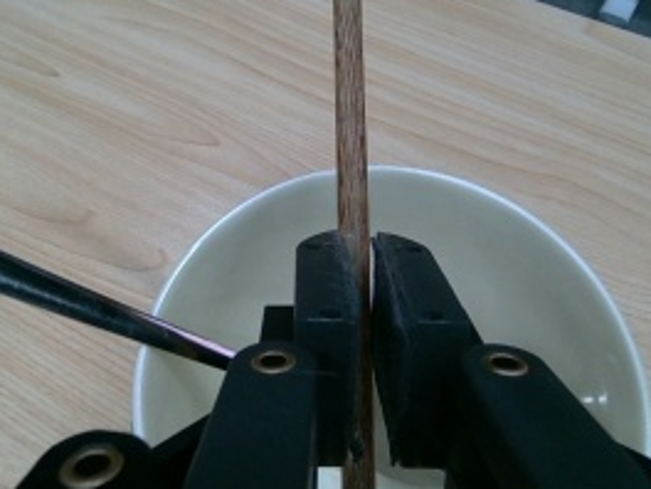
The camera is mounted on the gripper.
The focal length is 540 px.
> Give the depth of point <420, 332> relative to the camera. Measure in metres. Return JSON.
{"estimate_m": 0.08}
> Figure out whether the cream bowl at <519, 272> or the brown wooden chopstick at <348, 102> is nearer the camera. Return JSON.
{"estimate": "brown wooden chopstick"}
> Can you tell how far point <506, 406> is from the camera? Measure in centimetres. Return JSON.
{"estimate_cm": 6}
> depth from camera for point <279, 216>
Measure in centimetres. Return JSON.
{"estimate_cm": 16}
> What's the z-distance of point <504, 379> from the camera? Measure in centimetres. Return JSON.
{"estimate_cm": 7}
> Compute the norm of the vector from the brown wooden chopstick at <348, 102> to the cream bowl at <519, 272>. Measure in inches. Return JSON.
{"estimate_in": 3}
